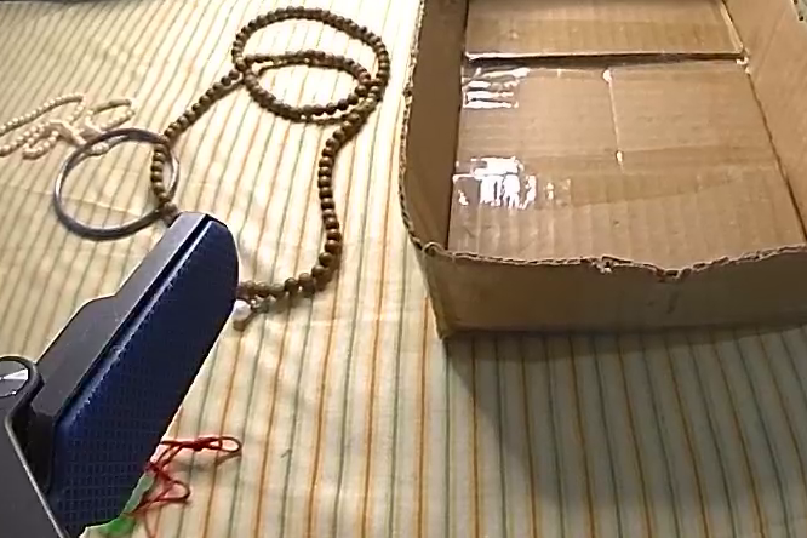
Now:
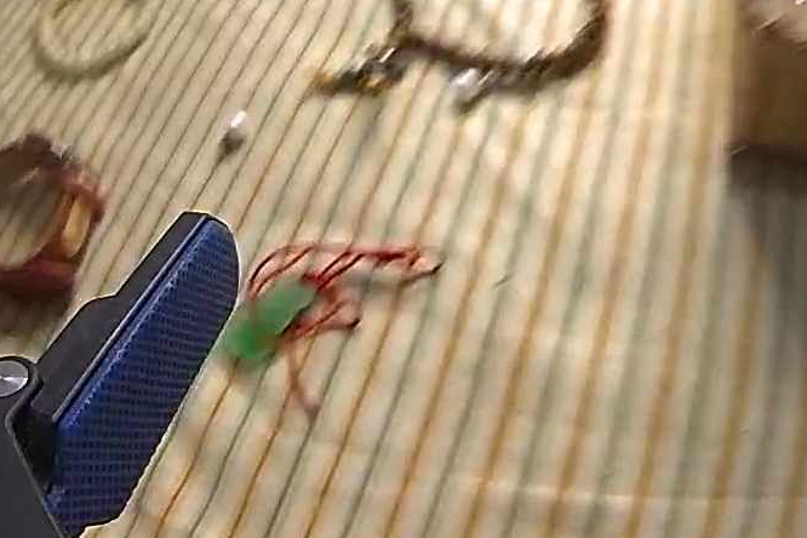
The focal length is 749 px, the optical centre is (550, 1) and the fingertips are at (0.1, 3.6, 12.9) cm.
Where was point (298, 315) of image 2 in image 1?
[145, 495]
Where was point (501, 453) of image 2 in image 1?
out of view
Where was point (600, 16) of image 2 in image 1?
[335, 242]
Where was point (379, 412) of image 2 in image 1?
out of view
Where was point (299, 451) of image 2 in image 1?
out of view
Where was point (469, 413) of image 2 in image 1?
out of view
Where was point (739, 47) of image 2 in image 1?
[419, 264]
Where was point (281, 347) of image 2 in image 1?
[137, 519]
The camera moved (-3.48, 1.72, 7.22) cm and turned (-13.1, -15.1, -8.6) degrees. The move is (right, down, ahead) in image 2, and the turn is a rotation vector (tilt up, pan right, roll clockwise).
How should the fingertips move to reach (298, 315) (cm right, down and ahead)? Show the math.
Same point in image 1: (145, 495)
Lens distortion: too large to triangulate
Estimated depth ≈ 18.7 cm
Right of the camera ≈ -7.0 cm
Down from the camera ≈ 8.7 cm
Offset = (right, down, depth) − fingertips = (-7.0, 8.7, 18.7) − (0.1, 3.6, 12.9) = (-7.1, 5.1, 5.8) cm
Would the fingertips close on that exact spot? no
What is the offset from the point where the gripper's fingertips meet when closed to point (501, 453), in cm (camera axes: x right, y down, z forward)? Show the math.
Same point in image 1: out of view, so can't triangulate
Estimated depth ≈ 16.2 cm
Right of the camera ≈ -1.2 cm
Down from the camera ≈ 11.3 cm
Offset = (right, down, depth) − fingertips = (-1.2, 11.3, 16.2) − (0.1, 3.6, 12.9) = (-1.3, 7.7, 3.3) cm
Would the fingertips close on that exact spot? no
